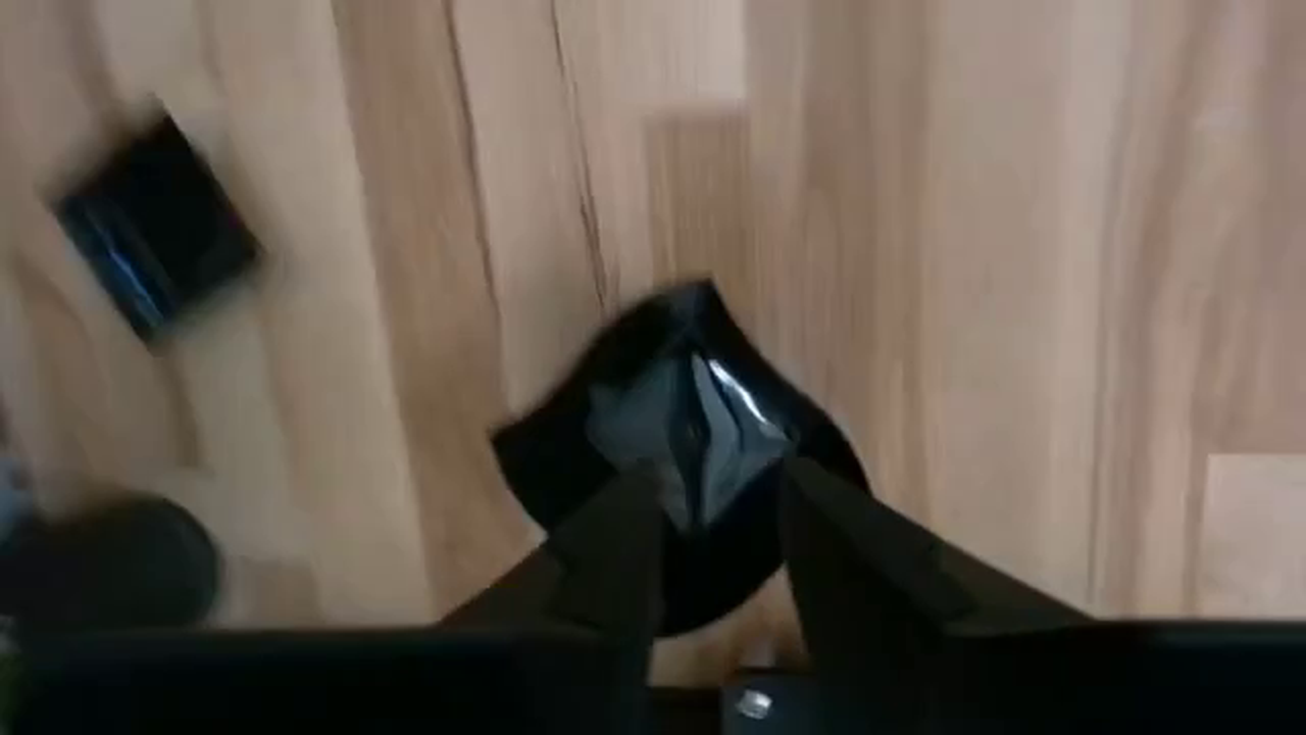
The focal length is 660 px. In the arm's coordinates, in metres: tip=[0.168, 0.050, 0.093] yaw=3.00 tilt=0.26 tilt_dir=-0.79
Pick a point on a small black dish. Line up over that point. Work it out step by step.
Small black dish: at (156, 231)
Where the gripper would land: (762, 379)
Error right in the picture ≈ -0.207 m
Error up in the picture ≈ 0.040 m
Picture right, in the arm's axes = (cos(yaw), sin(yaw)) = (cos(3.00), sin(3.00)) = (-0.990, 0.141)
Picture up, in the arm's axes = (-sin(yaw), cos(yaw)) = (-0.141, -0.990)
Move = error right × picture right + error up × picture up = -0.207 × (-0.990, 0.141) + 0.040 × (-0.141, -0.990) = (0.199, -0.069) m
Target = tip + move = (0.168, 0.050) + (0.199, -0.069) = (0.367, -0.019) m
Length of the move = √(0.199² + (-0.069)²) = 0.211 m
Lined up already (within 0.02 m)? 0.211 ≥ 0.02, so no
